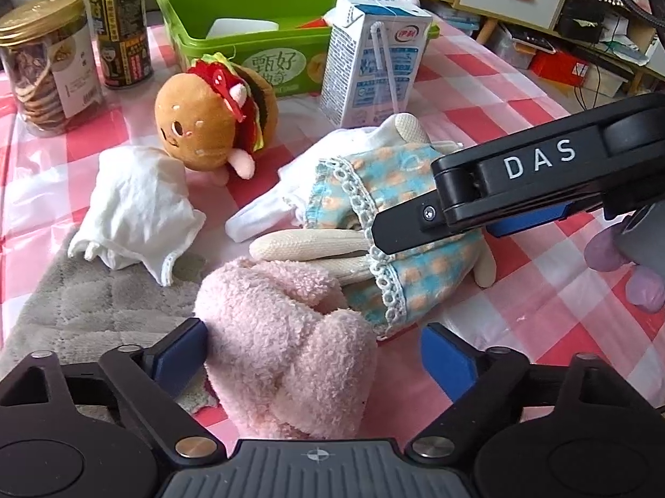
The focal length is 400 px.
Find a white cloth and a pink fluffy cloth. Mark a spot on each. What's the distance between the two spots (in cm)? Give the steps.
White cloth: pixel (140, 218), depth ~ 19.8 cm
Pink fluffy cloth: pixel (292, 359), depth ~ 12.7 cm
Offset across the image ~ 9.8 cm
Depth offset = 19.8 - 12.7 = 7.1 cm
Straight-line distance = sqrt(offset across the image**2 + depth offset**2) = sqrt(9.8**2 + 7.1**2) = 12.1 cm
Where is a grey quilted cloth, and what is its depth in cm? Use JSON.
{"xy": [83, 310], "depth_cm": 17.7}
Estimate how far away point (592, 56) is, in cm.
112.2
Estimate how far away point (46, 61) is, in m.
0.237
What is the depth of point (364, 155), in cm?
20.0
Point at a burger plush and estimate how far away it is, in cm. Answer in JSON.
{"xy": [217, 111], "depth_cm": 21.6}
